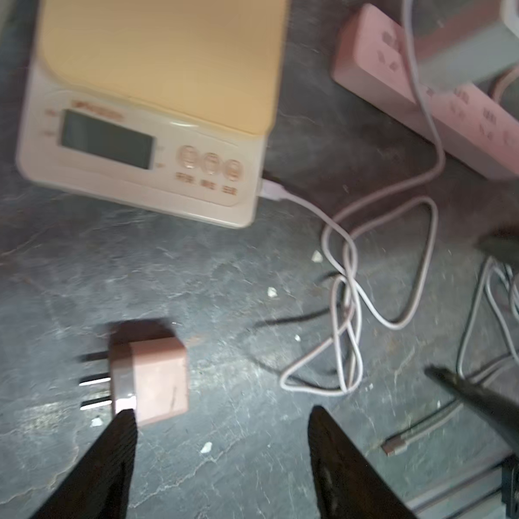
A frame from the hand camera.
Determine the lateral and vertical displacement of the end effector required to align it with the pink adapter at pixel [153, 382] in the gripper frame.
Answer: 4 centimetres to the left, then 5 centimetres down
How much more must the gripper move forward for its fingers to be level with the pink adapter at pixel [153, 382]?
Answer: 6 centimetres
